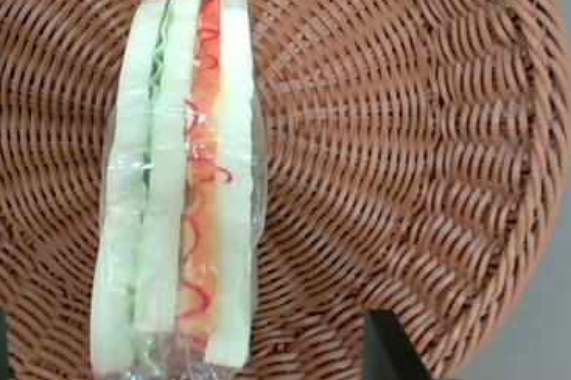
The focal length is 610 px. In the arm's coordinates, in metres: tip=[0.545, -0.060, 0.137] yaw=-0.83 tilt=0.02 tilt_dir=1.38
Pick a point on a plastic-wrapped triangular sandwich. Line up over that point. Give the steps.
Plastic-wrapped triangular sandwich: pixel (176, 211)
Going straight down, the gripper lands at: (194, 289)
Gap right in the picture ≈ -0.006 m
Gap up in the picture ≈ 0.020 m
Picture right, in the arm's axes = (cos(yaw), sin(yaw)) = (cos(-0.83), sin(-0.83)) = (0.675, -0.738)
Picture up, in the arm's axes = (-sin(yaw), cos(yaw)) = (0.738, 0.675)
Move = gap right × picture right + gap up × picture up = -0.006 × (0.675, -0.738) + 0.020 × (0.738, 0.675) = (0.011, 0.018) m
New position = tip + move = (0.545, -0.060) + (0.011, 0.018) = (0.556, -0.042) m
Length of the move = √(0.011² + 0.018²) = 0.021 m
Lined up before moving (within 0.02 m)? 0.021 ≥ 0.02, so no
